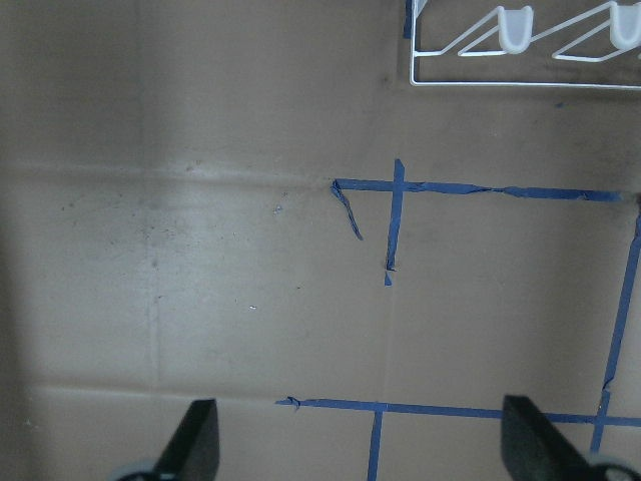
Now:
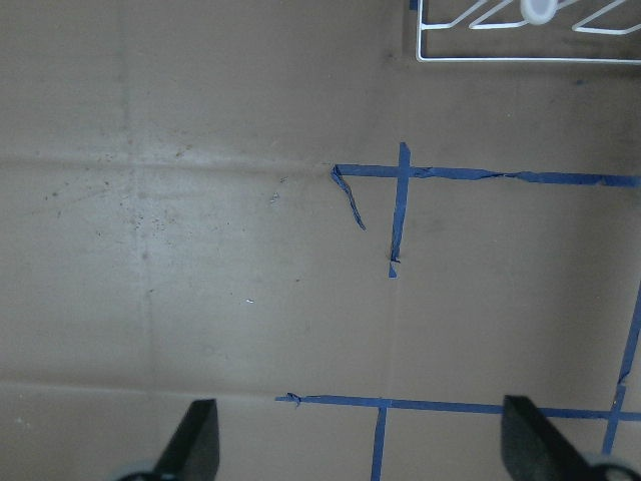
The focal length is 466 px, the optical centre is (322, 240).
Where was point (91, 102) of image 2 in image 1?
[108, 120]
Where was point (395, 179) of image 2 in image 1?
[390, 193]
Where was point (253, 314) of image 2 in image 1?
[256, 320]
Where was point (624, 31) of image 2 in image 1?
[599, 59]
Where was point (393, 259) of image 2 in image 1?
[388, 268]
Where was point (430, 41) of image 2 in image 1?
[422, 67]
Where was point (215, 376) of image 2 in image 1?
[219, 380]
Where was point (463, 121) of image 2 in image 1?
[453, 140]
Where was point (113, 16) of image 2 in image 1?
[131, 41]
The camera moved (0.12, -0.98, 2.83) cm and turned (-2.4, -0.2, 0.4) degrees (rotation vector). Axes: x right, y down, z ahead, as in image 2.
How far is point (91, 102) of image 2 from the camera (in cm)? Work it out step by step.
In image 1: (108, 120)
Lens distortion: small
With the camera's turn undone = (108, 120) rotated by (2.4, 0.2, -0.4) degrees = (107, 101)
Disparity in x = 107 - 91 = 16 px
Pixels from centre = 107 - 322 = -215 px
Depth = (focal length * move right - pixels from centre * move ahead) / disparity = (466 * 0.12 - (-215) * 2.83) / 16 = (55.92 - (-608.45)) / 16 = 664.37 / 16 = 41.5 cm
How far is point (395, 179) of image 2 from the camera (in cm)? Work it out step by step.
In image 1: (390, 193)
Lens distortion: small
With the camera's turn undone = (390, 193) rotated by (2.4, 0.2, -0.4) degrees = (392, 173)
Disparity in y = 173 - 179 = -6 px, too small to triangulate
Depth ~ 42.7 cm
